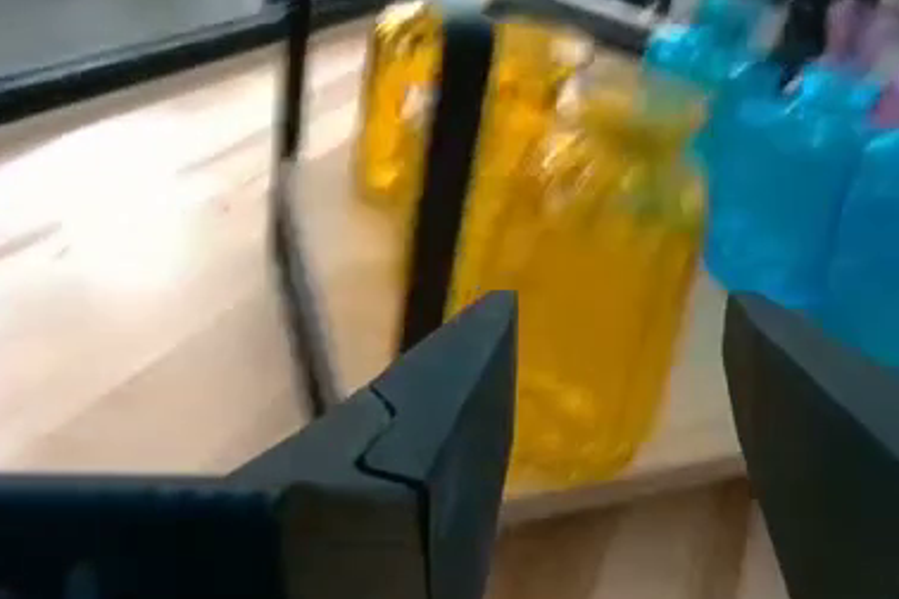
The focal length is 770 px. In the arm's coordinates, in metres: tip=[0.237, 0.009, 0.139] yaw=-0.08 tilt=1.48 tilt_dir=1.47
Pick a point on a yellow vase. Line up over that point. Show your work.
Yellow vase: at (595, 222)
Where the gripper would land: below the image
Gap right in the image ≈ 0.007 m
Gap up in the image ≈ 0.094 m
Image right, in the arm's axes = (cos(yaw), sin(yaw)) = (cos(-0.08), sin(-0.08)) = (0.997, -0.080)
Image up, in the arm's axes = (-sin(yaw), cos(yaw)) = (0.080, 0.997)
Move = gap right × image right + gap up × image up = 0.007 × (0.997, -0.080) + 0.094 × (0.080, 0.997) = (0.014, 0.093) m
New position = tip + move = (0.237, 0.009) + (0.014, 0.093) = (0.251, 0.102) m
Length of the move = √(0.014² + 0.093²) = 0.094 m
Already lined up (within 0.02 m)? 0.094 ≥ 0.02, so no
